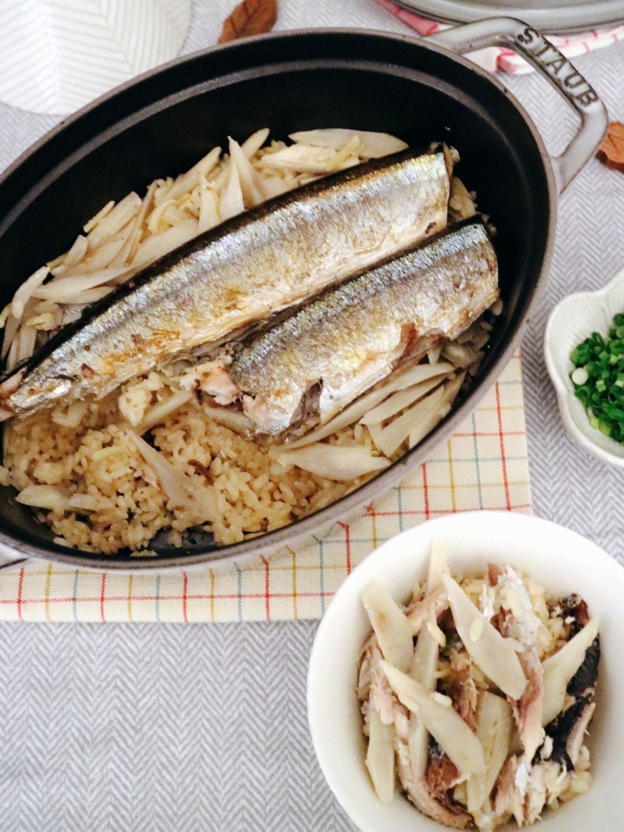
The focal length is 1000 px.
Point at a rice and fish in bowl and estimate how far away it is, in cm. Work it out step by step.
Location: (477, 695)
Opposite edges: (438, 541), (500, 825)
Apparent size = √((500 − 438)² + (825 − 541)²) = 291 px
Physical size ≈ 10.4 cm
Depth = focal length × physical size ÷ apparent size = 1000 × 10.4 ÷ 291 = 35.7 cm
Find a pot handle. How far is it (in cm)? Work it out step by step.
Location: (549, 71)
Opposite edges: (481, 21), (599, 146)
Apparent size = √((599 − 481)² + (146 − 21)²) = 172 px
Physical size ≈ 7.3 cm
Depth = focal length × physical size ÷ apparent size = 1000 × 7.3 ÷ 172 = 42.4 cm
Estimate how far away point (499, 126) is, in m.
0.438
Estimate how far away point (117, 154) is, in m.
0.457
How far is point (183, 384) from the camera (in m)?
0.428
